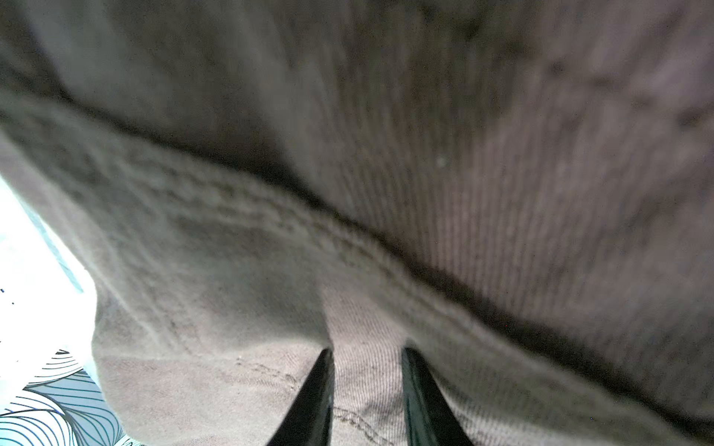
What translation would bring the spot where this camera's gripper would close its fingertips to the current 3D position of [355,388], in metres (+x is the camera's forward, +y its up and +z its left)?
(0.013, -0.017, 0.003)

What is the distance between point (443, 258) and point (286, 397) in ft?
0.39

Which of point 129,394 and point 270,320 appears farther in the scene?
point 129,394

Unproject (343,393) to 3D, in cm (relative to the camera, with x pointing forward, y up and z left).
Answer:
(11.1, -7.2, 1.0)

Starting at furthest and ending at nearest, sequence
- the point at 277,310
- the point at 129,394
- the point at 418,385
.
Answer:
the point at 129,394, the point at 277,310, the point at 418,385

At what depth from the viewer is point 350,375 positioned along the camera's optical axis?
0.340ft

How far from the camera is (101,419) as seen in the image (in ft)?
1.88

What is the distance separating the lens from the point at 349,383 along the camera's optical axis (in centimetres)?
10.6

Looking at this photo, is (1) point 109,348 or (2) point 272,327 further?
(1) point 109,348

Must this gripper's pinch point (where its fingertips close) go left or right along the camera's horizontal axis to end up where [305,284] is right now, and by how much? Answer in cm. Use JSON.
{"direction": "left", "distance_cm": 2.0}

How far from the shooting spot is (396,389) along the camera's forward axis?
100mm

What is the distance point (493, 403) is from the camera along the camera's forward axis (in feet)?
0.27

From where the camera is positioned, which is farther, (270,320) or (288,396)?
(288,396)

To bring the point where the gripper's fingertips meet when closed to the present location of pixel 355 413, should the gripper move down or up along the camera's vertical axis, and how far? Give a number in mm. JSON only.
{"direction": "down", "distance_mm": 33}

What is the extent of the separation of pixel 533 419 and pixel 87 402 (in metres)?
0.86

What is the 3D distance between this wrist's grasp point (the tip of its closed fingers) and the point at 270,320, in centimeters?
4.1

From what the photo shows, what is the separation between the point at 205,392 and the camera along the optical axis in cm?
14.7

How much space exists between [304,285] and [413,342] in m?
0.04

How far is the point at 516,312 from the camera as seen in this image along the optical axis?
0.07m

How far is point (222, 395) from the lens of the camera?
144mm

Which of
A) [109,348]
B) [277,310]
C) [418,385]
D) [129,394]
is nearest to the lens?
[418,385]

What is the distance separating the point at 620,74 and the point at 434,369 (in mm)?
86

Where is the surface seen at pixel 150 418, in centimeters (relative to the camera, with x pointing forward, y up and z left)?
(16.0, -11.9, 13.8)

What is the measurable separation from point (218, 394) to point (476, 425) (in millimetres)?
139

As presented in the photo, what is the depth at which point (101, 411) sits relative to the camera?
0.57 metres

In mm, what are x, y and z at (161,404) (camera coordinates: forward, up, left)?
(155, -107, 127)

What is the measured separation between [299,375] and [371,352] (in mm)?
47
